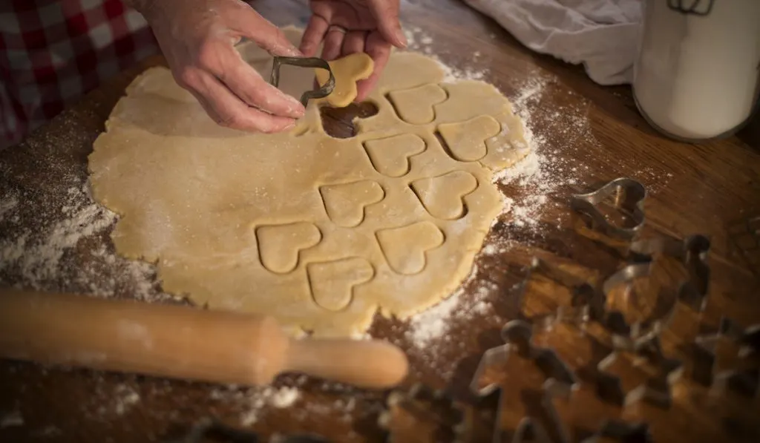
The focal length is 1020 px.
**Give your best guess for how wide the heart-shaped dough cutout seen at column 409, row 245 is.**
5.1 cm

**Tell me if the metal heart cookie cutter seen at column 623, row 200 is wider than 9 cm. Yes or no?**
no

**From the metal heart cookie cutter seen at column 623, row 200, how far is the heart-shaped dough cutout seen at column 409, row 245?**
20.1 cm

